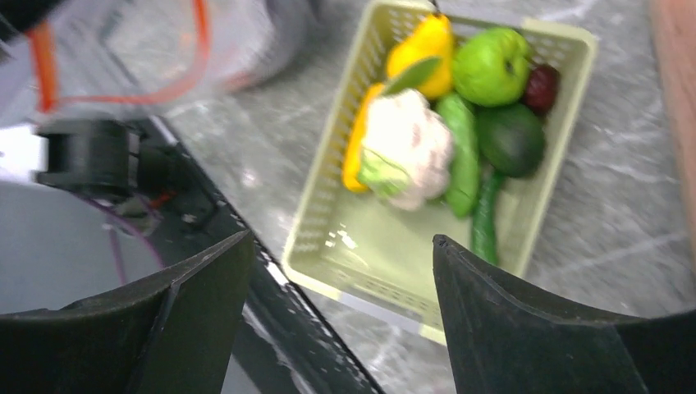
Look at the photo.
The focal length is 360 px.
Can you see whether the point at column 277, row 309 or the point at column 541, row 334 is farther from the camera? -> the point at column 277, row 309
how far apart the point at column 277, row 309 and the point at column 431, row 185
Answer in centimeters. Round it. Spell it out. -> twenty-five centimetres
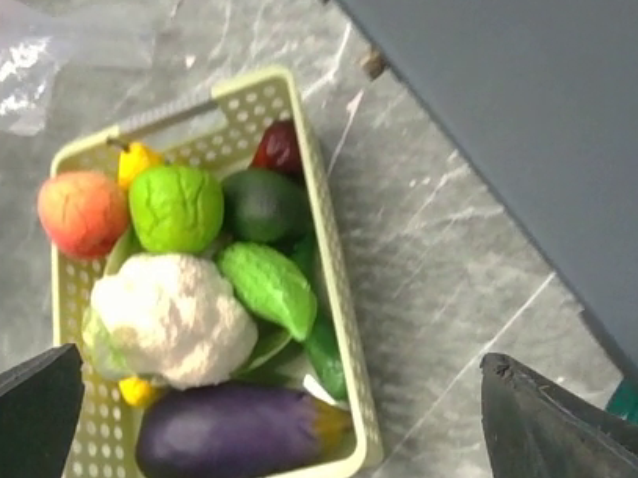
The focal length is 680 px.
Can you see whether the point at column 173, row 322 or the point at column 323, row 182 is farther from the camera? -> the point at column 323, row 182
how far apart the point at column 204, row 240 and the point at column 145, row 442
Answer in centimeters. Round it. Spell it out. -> fourteen centimetres
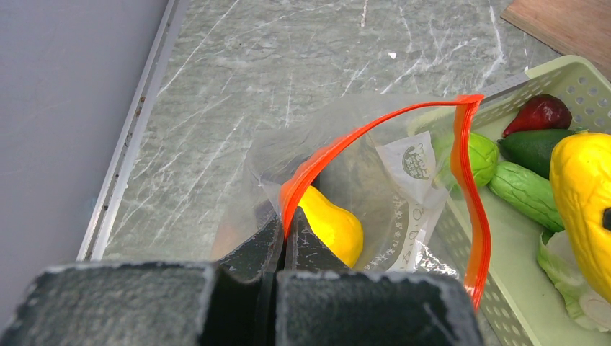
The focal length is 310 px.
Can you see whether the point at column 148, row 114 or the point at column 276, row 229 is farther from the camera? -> the point at column 148, row 114
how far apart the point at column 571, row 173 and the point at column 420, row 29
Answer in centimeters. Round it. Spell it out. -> thirty-three centimetres
